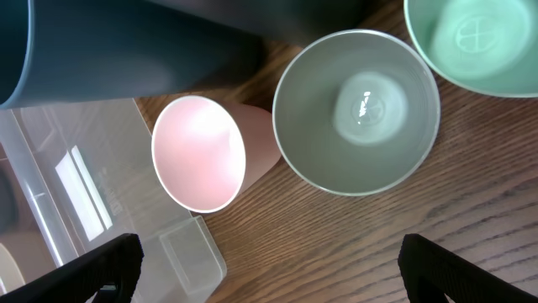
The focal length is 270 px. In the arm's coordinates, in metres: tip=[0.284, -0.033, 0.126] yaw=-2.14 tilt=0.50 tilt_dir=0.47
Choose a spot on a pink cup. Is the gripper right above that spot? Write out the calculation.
Pink cup: at (215, 151)
Spot straight below the gripper: (341, 167)
Error right in the picture ≈ -0.095 m
Error up in the picture ≈ 0.011 m
Picture right, in the arm's axes = (cos(yaw), sin(yaw)) = (cos(-2.14), sin(-2.14)) = (-0.539, -0.842)
Picture up, in the arm's axes = (-sin(yaw), cos(yaw)) = (0.842, -0.539)
Move = error right × picture right + error up × picture up = -0.095 × (-0.539, -0.842) + 0.011 × (0.842, -0.539) = (0.060, 0.074) m
New position = tip + move = (0.284, -0.033) + (0.060, 0.074) = (0.344, 0.041) m
Length of the move = √(0.060² + 0.074²) = 0.095 m
Lined up (within 0.02 m)? 0.095 ≥ 0.02, so no
